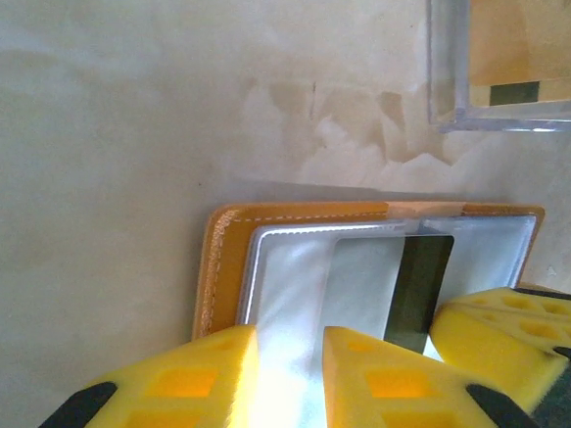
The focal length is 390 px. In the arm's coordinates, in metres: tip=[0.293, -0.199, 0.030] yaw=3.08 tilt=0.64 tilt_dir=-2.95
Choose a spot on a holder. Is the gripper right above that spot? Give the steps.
Holder: at (519, 54)
Spot straight below the gripper: (272, 328)
Gap right in the picture ≈ 0.074 m
Gap up in the picture ≈ 0.070 m
Picture right, in the arm's axes = (cos(yaw), sin(yaw)) = (cos(3.08), sin(3.08)) = (-0.998, 0.062)
Picture up, in the arm's axes = (-sin(yaw), cos(yaw)) = (-0.062, -0.998)
Move = gap right * picture right + gap up * picture up = 0.074 * (-0.998, 0.062) + 0.070 * (-0.062, -0.998) = (-0.078, -0.065) m
Target = tip + move = (0.293, -0.199) + (-0.078, -0.065) = (0.215, -0.264) m
Length of the move = sqrt((-0.078)^2 + (-0.065)^2) = 0.102 m
Lined up (within 0.02 m)? 0.102 >= 0.02, so no
